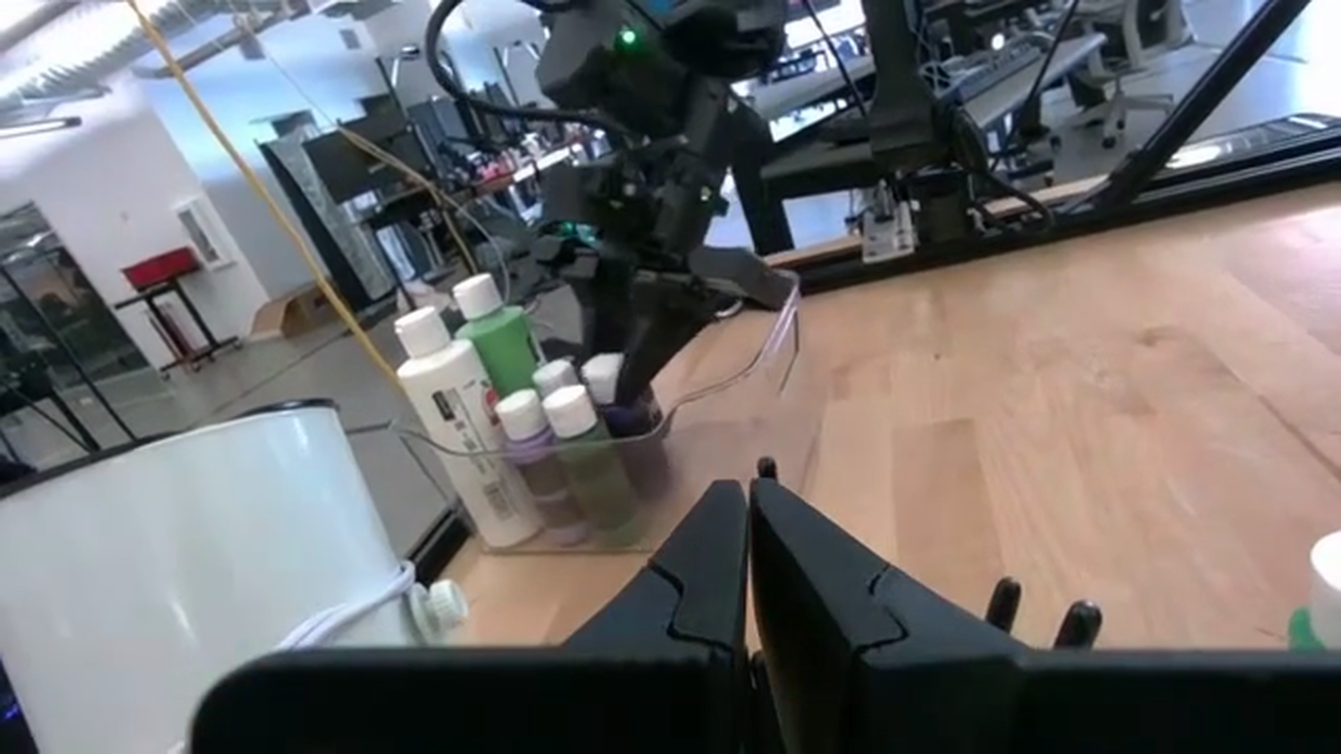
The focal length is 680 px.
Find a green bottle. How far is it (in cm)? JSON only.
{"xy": [495, 327], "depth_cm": 44.2}
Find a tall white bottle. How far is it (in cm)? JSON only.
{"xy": [445, 378], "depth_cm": 41.1}
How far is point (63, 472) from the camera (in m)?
0.17
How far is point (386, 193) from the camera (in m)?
4.31
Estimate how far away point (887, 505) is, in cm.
37.9
